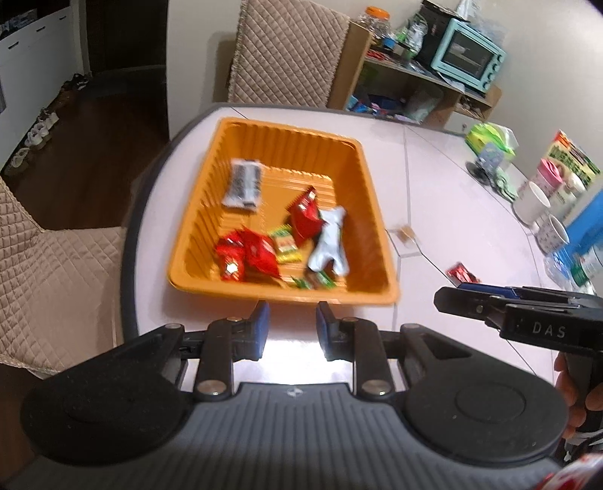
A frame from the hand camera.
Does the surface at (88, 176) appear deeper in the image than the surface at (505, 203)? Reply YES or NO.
YES
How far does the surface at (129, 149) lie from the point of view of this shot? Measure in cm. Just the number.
144.3
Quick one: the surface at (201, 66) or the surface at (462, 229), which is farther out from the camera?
surface at (201, 66)
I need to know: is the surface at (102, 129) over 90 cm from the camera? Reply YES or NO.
YES
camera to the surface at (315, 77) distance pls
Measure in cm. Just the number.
105.8
